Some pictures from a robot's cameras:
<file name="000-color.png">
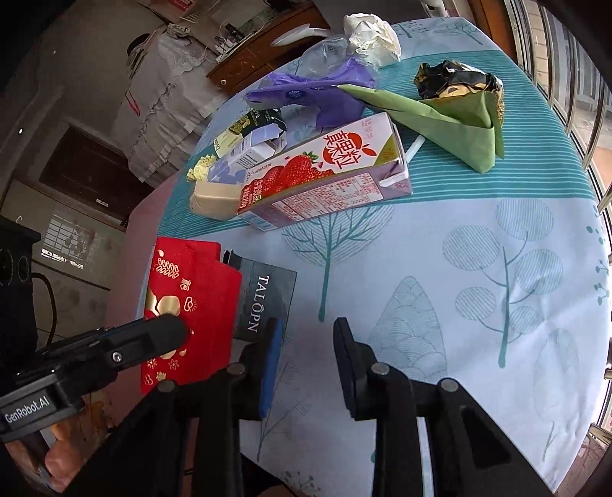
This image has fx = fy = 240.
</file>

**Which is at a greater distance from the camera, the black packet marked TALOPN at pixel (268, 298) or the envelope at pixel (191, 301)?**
The black packet marked TALOPN

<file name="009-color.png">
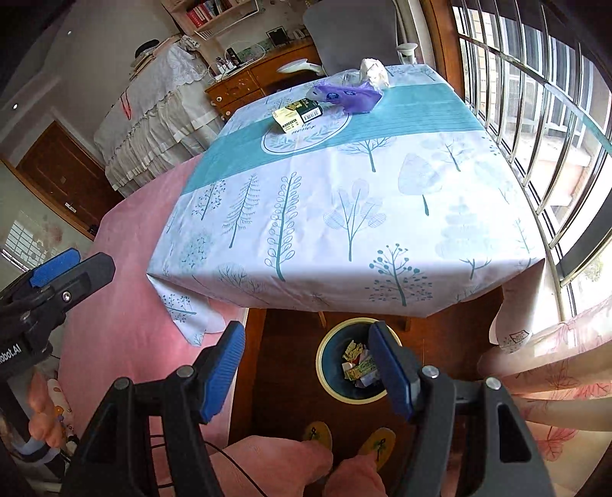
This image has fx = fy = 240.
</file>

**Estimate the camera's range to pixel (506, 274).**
189 mm

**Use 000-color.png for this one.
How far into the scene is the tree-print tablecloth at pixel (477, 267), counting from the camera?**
107 mm

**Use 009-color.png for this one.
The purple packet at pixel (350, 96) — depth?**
370 mm

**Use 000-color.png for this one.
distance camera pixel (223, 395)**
62 mm

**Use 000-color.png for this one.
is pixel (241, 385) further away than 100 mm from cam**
No

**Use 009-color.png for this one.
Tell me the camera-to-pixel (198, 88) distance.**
1146 mm

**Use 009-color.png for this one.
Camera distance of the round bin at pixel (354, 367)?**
720 mm

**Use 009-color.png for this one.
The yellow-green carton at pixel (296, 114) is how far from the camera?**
407 mm

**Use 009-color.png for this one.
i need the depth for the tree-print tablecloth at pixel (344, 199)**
291 mm

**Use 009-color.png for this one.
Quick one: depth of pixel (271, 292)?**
334 mm

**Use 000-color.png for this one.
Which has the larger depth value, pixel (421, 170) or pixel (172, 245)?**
Pixel (421, 170)

